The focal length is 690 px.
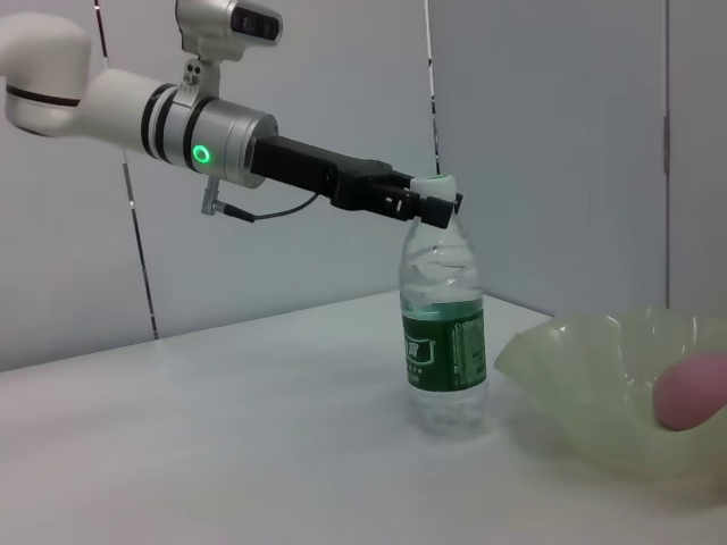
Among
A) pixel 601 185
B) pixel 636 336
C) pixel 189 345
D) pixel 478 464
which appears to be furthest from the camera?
pixel 189 345

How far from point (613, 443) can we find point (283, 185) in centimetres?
55.8

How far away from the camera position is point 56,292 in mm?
790

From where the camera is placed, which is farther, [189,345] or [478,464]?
[189,345]

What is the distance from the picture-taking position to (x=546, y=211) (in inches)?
29.33

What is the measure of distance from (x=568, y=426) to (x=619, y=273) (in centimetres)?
26.3

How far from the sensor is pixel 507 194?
80.9cm

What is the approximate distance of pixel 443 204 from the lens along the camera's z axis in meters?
0.47

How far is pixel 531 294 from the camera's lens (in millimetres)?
801

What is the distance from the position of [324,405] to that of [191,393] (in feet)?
0.45

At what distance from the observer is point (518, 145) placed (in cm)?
77.0

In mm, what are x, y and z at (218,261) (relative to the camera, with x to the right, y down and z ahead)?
(-190, -15, 855)

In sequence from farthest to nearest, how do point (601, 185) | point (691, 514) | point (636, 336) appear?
point (601, 185) → point (636, 336) → point (691, 514)

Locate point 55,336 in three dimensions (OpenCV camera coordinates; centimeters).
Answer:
(-36.3, 7.2, 79.7)

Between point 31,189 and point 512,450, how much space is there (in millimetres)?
588

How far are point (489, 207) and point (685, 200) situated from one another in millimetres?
302

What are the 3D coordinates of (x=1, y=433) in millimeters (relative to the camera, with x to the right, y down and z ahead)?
(-316, 137, 595)

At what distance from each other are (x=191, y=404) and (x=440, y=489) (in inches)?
10.69

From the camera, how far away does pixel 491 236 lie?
0.86 m

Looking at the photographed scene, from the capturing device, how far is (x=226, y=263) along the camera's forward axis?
86.0 centimetres

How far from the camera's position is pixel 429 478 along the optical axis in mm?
457

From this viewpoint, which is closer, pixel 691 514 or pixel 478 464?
pixel 691 514
